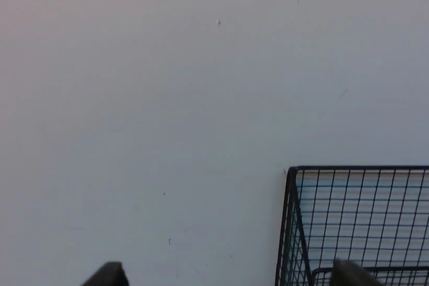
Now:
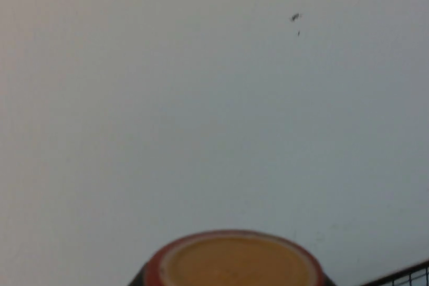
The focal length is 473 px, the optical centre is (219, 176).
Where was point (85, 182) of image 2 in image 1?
[407, 47]
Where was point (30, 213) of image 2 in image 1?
[375, 57]
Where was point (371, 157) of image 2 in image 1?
out of view
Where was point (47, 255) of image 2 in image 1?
[373, 84]
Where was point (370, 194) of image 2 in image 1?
out of view
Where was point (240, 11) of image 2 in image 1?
out of view
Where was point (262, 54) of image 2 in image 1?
out of view
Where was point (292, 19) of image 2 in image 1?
out of view
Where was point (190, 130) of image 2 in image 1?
out of view
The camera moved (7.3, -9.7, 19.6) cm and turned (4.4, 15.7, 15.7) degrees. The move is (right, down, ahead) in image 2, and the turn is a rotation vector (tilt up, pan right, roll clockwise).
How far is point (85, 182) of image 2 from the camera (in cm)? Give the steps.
Match in image 1: (407, 47)
Lens distortion: small
Without the rotation = (407, 47) rotated by (-4.4, -15.7, -15.7) degrees = (235, 66)
Shift in x = 235 - 85 = 150 px
Pixels from centre = 235 - 219 = 16 px
Depth = (focal length * move right - pixels from centre * move ahead) / shift = (473 * 7.3 - 16 * 19.6) / 150 = (3452.9 - 313.6) / 150 = 3139.3 / 150 = 20.9 cm
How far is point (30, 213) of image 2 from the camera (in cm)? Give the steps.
Match in image 1: (375, 57)
Lens distortion: small
Without the rotation = (375, 57) rotated by (-4.4, -15.7, -15.7) degrees = (210, 80)
Shift in x = 210 - 30 = 180 px
Pixels from centre = 210 - 219 = -9 px
Depth = (focal length * move right - pixels from centre * move ahead) / shift = (473 * 7.3 - (-9) * 19.6) / 180 = (3452.9 - (-176.4)) / 180 = 3629.3 / 180 = 20.2 cm
